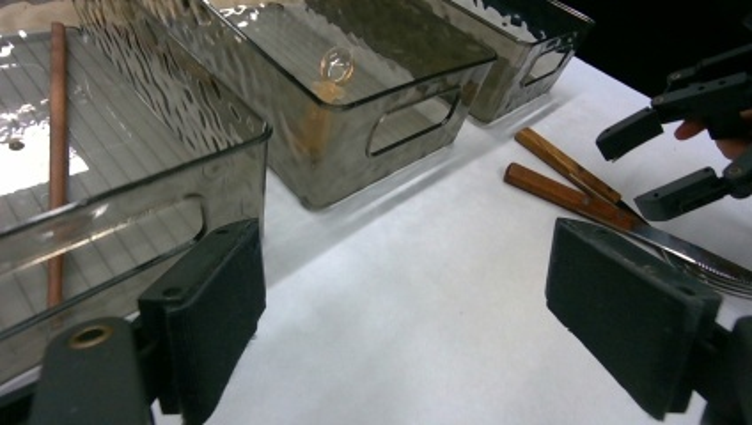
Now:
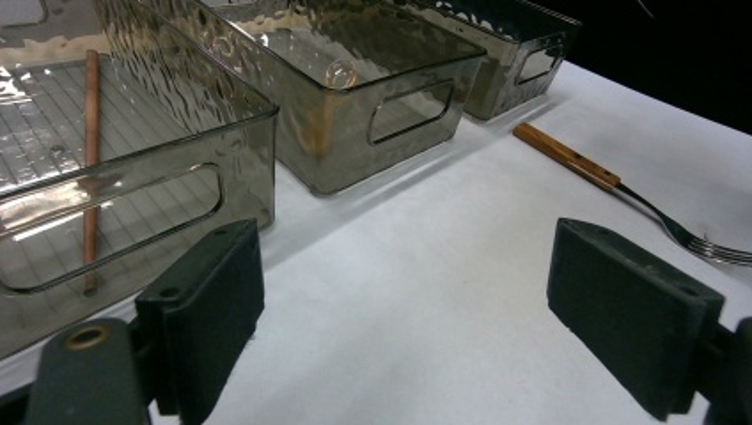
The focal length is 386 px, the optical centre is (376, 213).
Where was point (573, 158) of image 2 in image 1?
[575, 170]
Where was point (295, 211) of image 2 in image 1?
[285, 227]
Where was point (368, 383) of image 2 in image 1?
out of view
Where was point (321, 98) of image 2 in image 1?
[319, 112]
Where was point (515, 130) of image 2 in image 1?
[517, 135]
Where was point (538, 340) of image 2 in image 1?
[533, 379]
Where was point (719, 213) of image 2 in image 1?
[714, 234]
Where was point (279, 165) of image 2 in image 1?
[268, 171]
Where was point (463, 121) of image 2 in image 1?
[466, 123]
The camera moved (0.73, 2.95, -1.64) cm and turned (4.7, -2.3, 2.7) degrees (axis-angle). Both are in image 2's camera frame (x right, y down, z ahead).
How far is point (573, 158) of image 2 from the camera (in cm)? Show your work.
In image 1: (575, 170)
Lens distortion: small
With the camera's turn undone = (575, 170) rotated by (-4.7, 2.3, -2.7) degrees = (592, 191)
Shift in y = 191 - 158 = 33 px
Pixels from centre = 191 - 213 = -22 px
Depth = (focal length · move down - pixels from centre · move ahead) / shift = (386 · 2.95 - (-22) · (-1.64)) / 33 = (1138.7 - 36.08) / 33 = 1102.62 / 33 = 33.4 cm
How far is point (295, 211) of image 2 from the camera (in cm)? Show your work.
In image 1: (285, 227)
Lens distortion: small
With the camera's turn undone = (285, 227) rotated by (-4.7, 2.3, -2.7) degrees = (302, 263)
Shift in y = 263 - 211 = 52 px
Pixels from centre = 263 - 213 = 50 px
Depth = (focal length · move down - pixels from centre · move ahead) / shift = (386 · 2.95 - 50 · (-1.64)) / 52 = (1138.7 - (-82)) / 52 = 1220.7 / 52 = 23.5 cm
